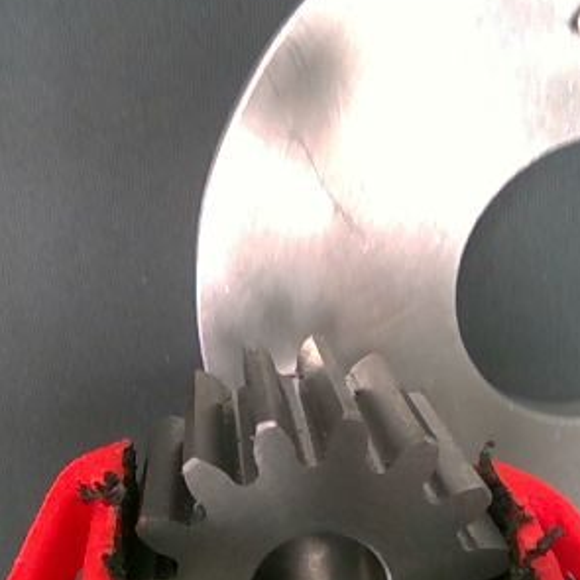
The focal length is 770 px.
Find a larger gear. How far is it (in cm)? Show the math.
Pixel: (315, 502)
Edge pixels: (152, 547), (500, 537)
Apparent span = sqrt((500 - 152)**2 + (547 - 537)**2) = 348 px
Physical span ~ 3.7 cm
Distance = focal length * physical span / apparent span = 770 * 3.7 / 348 = 8.2 cm
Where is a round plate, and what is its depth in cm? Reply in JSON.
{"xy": [433, 69], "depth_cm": 12.5}
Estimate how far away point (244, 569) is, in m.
0.081
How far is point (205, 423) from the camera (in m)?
0.086
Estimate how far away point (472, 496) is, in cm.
8.1
